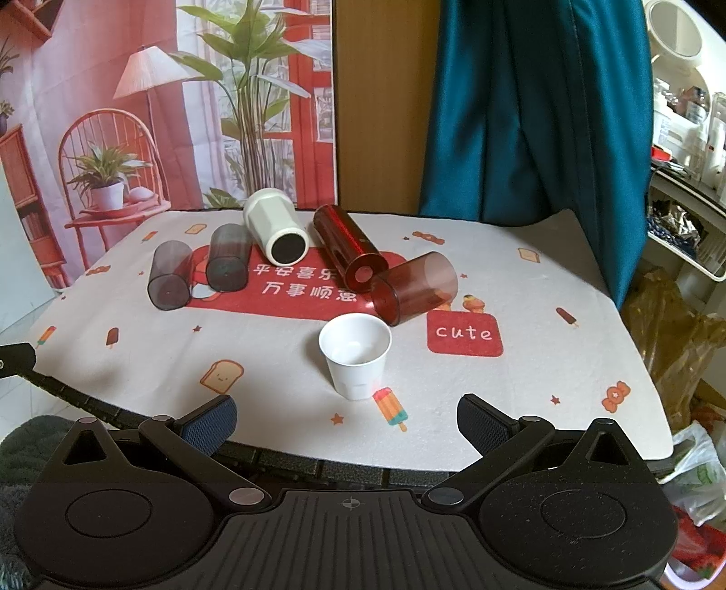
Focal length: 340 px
<question>Compute the depth of the spot at pixel column 189, row 319 in camera coordinates. No need to be exact. Reply in plain English.</question>
<answer>Approximately 17 inches.</answer>
<question>Tell me how far into the scene the tall red cup located at column 350, row 252 sits, measured from the camera. No need to be exact. Reply in plain English.</question>
<answer>18 inches, roughly.</answer>
<question>How far does the spot at pixel column 71, row 211 lie from the point of view of this shot? No need to be exact. Reply in plain English.</question>
<answer>Close to 32 inches.</answer>
<question>how far is it the table located at column 522, row 400 to the spot at pixel column 335, row 283
No need to be exact. Reply in plain English.</question>
<answer>Approximately 12 inches.</answer>
<question>depth from camera for the blue curtain located at column 536, row 105
No need to be exact. Reply in plain English.</question>
<answer>Roughly 15 inches from the viewpoint.</answer>
<question>Now find how far the short red cup located at column 414, row 288 is from the spot at pixel column 401, row 431. No need to be exact. Reply in plain English.</question>
<answer>Around 6 inches.</answer>
